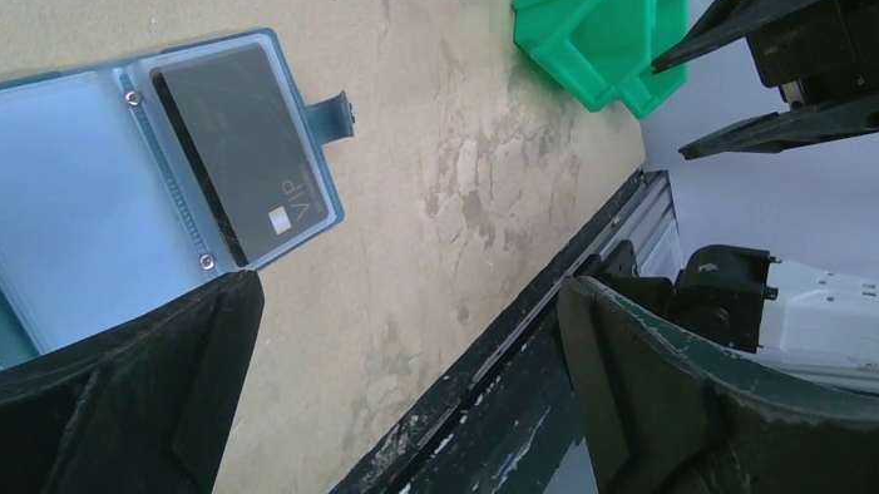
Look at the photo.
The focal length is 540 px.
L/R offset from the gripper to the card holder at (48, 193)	12.3 centimeters to the left
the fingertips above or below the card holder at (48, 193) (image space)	below
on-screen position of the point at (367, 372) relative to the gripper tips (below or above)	below
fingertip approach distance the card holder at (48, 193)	4.0 centimeters
